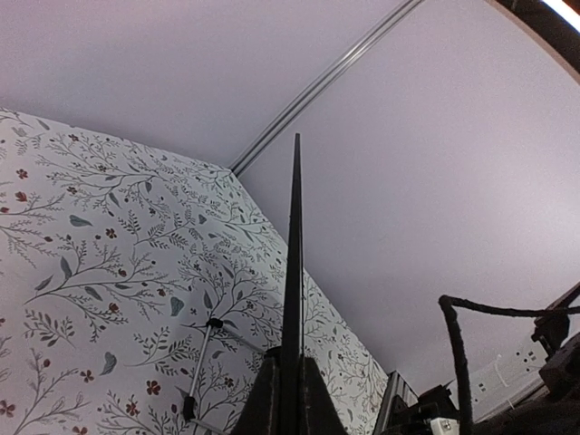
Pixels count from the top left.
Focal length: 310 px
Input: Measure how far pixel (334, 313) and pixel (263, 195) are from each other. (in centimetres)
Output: About 38.8 cm.
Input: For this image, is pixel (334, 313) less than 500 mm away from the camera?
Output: No.
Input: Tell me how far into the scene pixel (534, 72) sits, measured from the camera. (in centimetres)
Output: About 58.3 cm.
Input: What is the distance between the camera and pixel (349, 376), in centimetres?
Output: About 53.6 cm.
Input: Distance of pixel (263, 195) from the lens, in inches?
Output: About 35.0 in.
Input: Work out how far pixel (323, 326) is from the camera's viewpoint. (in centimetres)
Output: About 61.0 cm.
